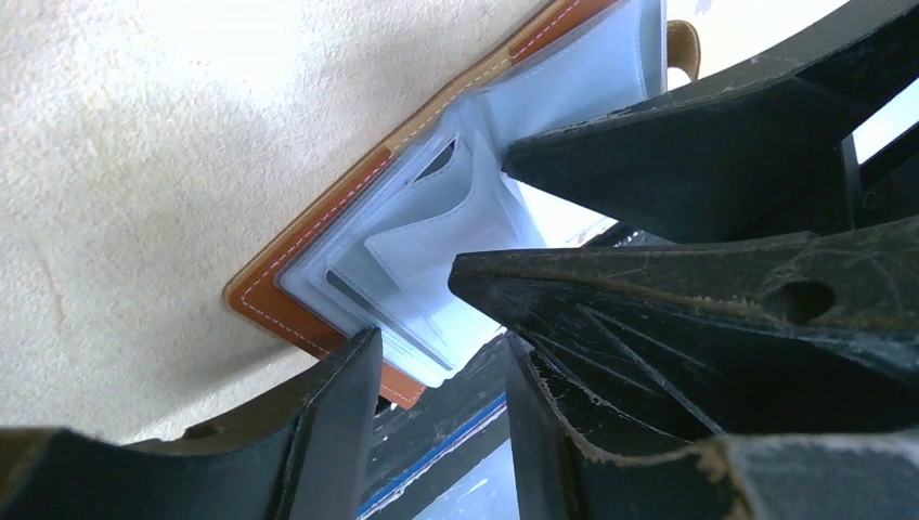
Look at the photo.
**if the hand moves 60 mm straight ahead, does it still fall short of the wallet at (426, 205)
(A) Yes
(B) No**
B

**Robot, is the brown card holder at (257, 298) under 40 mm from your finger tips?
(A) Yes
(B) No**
B

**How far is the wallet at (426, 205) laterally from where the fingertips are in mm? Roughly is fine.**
Left by 4 mm

